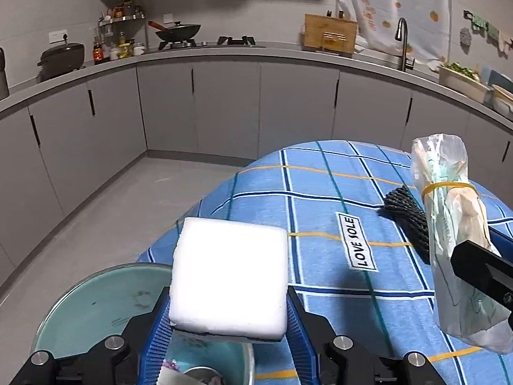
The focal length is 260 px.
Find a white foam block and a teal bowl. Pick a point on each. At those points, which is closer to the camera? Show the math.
White foam block: at (230, 268), depth ≈ 11.6 cm
Teal bowl: at (96, 308), depth ≈ 27.8 cm
Compare the depths: 11.6 < 27.8
Closer: white foam block
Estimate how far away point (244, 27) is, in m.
1.508
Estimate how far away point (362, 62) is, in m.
1.013
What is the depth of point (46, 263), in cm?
106.0
